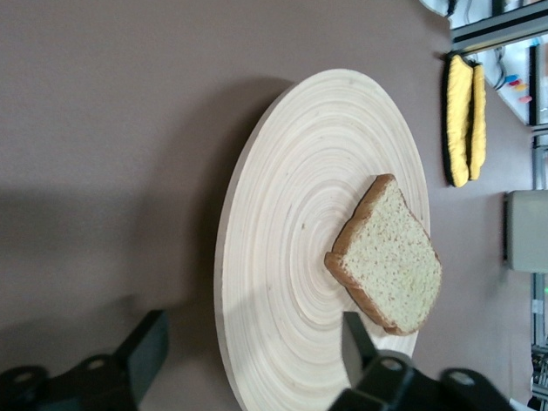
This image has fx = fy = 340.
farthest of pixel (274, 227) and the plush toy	Can't see any plush toy
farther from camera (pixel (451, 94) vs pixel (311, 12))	pixel (451, 94)
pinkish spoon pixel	Not visible
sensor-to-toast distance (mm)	328
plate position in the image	(281, 257)
